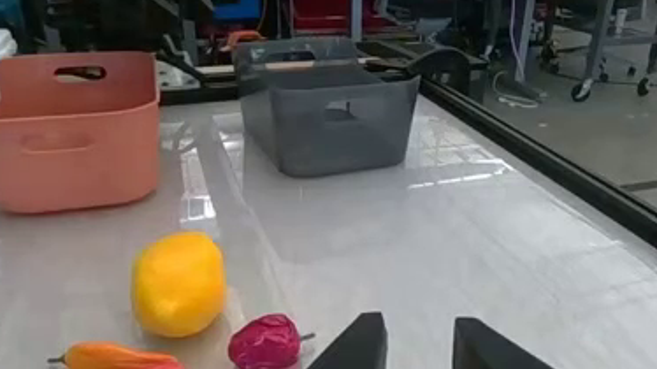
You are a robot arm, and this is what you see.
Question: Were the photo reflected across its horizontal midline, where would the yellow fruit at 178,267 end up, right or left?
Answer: Left.

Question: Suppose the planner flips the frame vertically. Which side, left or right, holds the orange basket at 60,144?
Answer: Left.

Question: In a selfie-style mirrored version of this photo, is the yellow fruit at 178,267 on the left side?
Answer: No.

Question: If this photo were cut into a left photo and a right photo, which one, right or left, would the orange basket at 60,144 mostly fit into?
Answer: Left.

